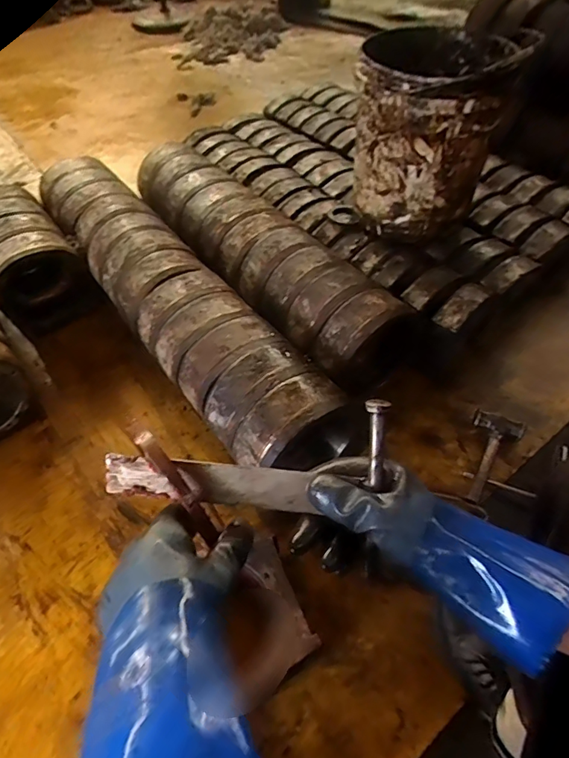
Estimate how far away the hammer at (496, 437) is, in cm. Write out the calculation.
Edge pixels: (502, 416), (470, 501)
True span parallel to the image plane ~ 17.9 cm
Apparent span = sqrt((502 - 470)**2 + (501 - 416)**2) = 91 px
Focal length ~ 470 px
Distance = focal length * true span / apparent span = 470 * 17.9 / 91 = 92.5 cm
